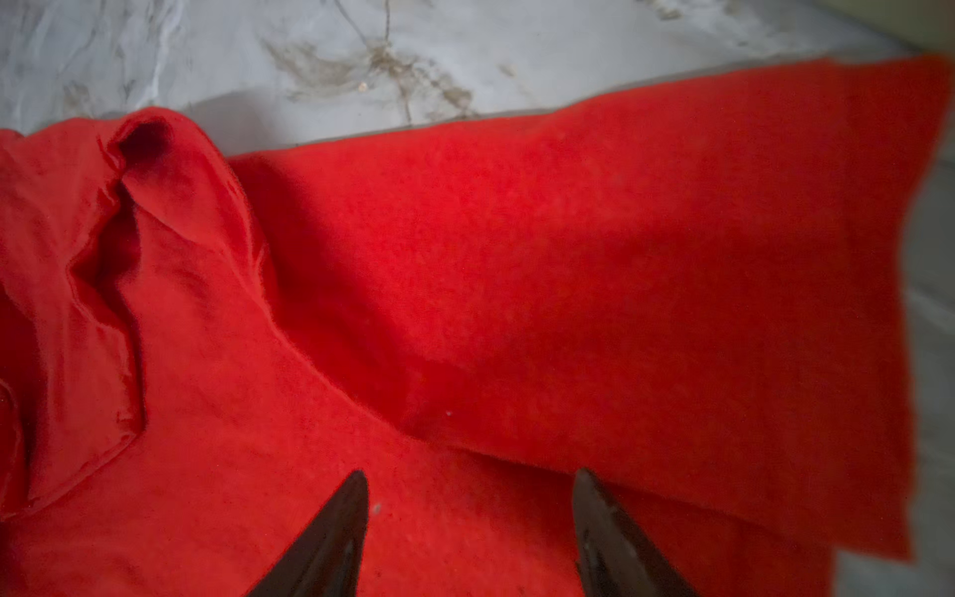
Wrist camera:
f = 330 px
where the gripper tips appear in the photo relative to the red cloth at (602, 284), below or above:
Below.
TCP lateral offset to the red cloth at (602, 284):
4.1 centimetres right.
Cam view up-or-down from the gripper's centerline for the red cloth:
Up.
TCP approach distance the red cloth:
3.0 centimetres.
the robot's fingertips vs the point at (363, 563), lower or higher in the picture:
Higher.
